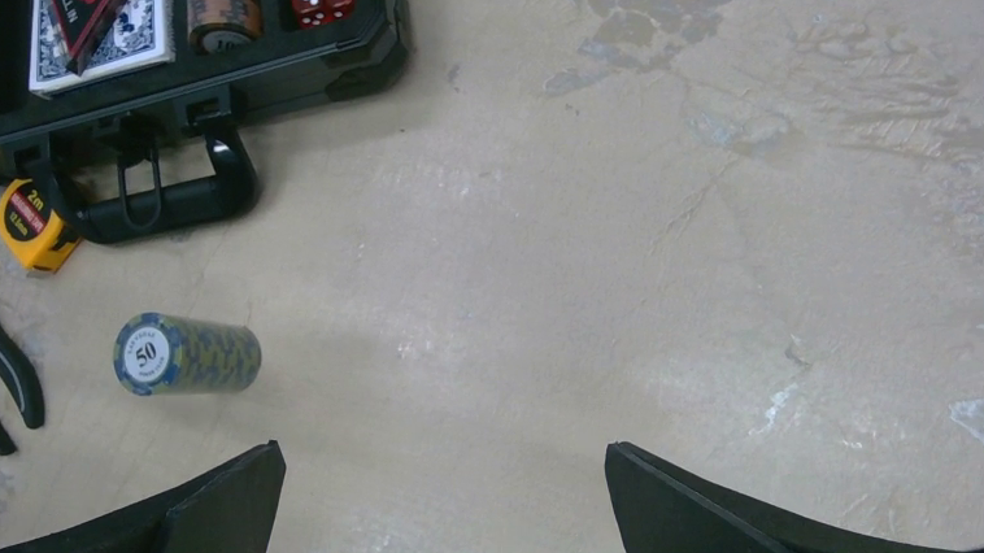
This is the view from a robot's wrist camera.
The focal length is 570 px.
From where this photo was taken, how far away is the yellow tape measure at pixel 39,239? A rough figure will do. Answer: Looks like 0.35 m.
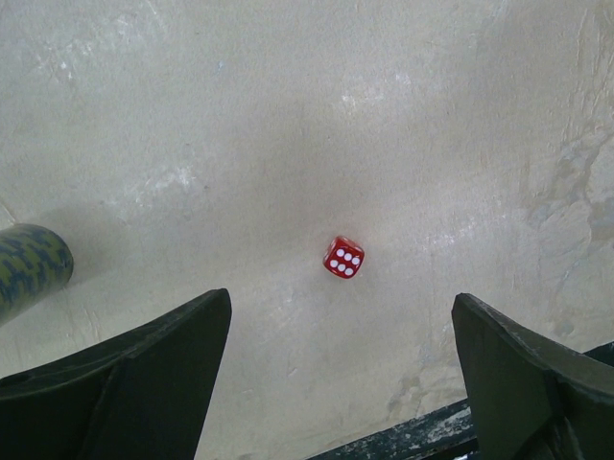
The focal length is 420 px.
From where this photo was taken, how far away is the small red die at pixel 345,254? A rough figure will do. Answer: Looks like 0.22 m.
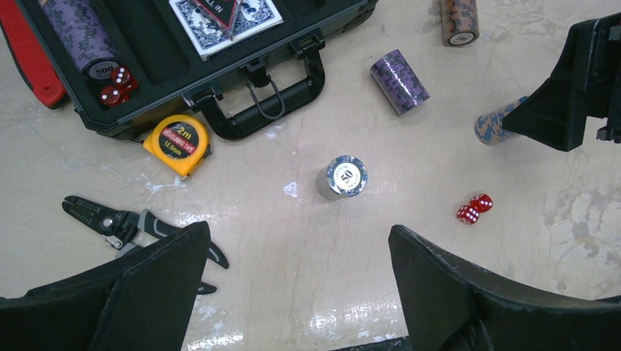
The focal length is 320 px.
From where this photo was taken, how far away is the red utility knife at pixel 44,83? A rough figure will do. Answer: Looks like 0.31 m.
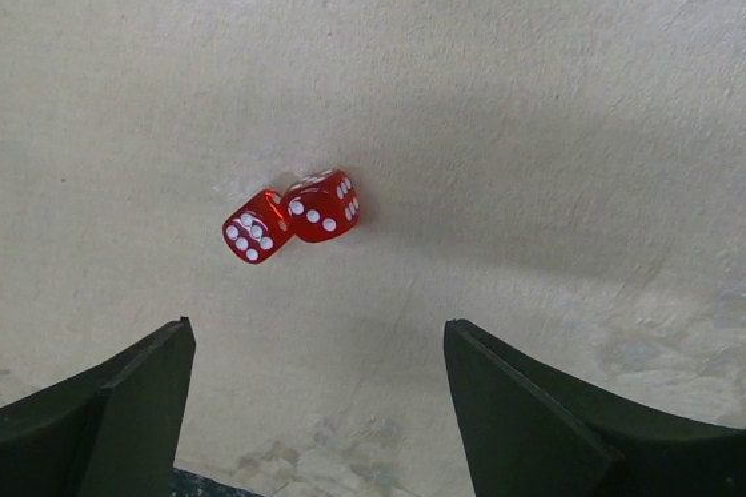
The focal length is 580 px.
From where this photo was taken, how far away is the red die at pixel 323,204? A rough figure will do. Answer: Looks like 0.17 m.
